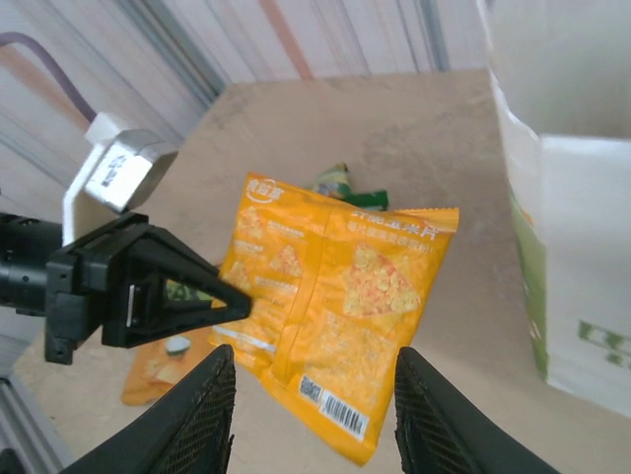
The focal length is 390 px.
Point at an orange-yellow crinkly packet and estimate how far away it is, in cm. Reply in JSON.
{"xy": [338, 276], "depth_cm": 22.6}
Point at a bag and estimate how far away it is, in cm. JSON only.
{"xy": [559, 53], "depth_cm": 23.0}
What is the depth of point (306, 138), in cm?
64.1
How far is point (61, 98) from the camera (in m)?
0.709
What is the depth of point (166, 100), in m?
0.855
